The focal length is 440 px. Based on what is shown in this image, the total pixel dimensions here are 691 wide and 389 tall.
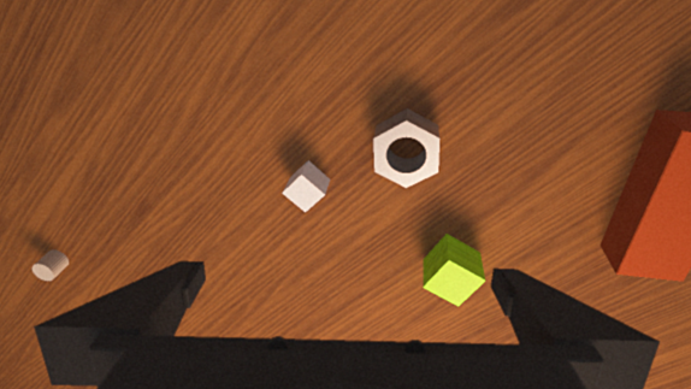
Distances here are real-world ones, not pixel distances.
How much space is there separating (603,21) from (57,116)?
347 mm

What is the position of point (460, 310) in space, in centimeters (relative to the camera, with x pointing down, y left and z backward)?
(9.2, -9.1, -34.9)

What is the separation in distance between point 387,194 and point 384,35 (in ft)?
0.346

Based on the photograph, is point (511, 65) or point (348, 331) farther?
point (348, 331)

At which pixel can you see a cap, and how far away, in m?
(51, 265), 0.368 m

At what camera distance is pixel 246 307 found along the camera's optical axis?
38.3 cm

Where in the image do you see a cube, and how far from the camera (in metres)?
(306,186), 0.285 metres

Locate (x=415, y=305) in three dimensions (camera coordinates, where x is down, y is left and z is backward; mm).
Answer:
(89, -57, -353)

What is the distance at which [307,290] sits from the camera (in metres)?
0.362

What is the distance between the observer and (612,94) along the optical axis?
9.74 inches

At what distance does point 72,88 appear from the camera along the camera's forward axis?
0.969 ft

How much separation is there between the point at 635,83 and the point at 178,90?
27.2cm

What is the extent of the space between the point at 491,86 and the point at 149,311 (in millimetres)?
214

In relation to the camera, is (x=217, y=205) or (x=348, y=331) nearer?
(x=217, y=205)

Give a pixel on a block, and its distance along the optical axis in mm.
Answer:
(673, 195), 241 mm

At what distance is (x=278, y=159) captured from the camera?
0.987ft

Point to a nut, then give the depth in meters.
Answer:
(401,165), 0.278 meters

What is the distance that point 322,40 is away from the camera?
255 mm

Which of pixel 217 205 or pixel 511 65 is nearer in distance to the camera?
pixel 511 65

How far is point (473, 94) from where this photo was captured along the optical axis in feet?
0.849

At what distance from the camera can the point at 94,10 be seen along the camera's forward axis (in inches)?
10.45
